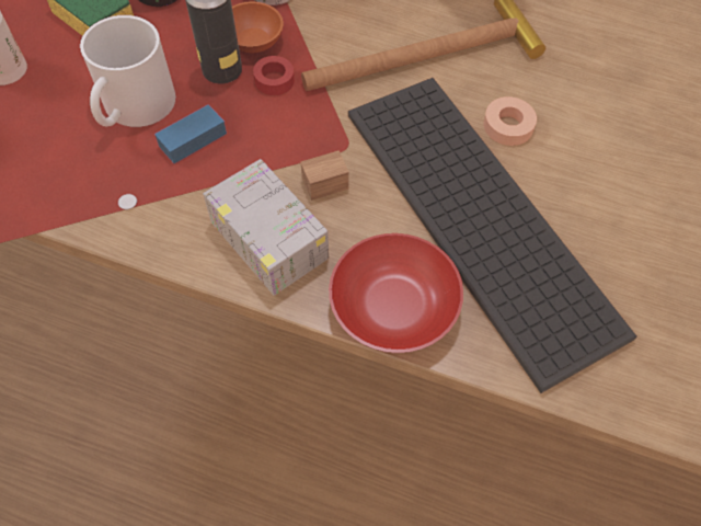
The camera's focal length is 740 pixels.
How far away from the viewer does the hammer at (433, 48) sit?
1.00 m.
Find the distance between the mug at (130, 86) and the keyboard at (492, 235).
0.46 m.
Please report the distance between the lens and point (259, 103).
0.98 m.
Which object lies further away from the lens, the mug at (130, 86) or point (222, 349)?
Point (222, 349).
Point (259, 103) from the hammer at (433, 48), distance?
0.25 m.
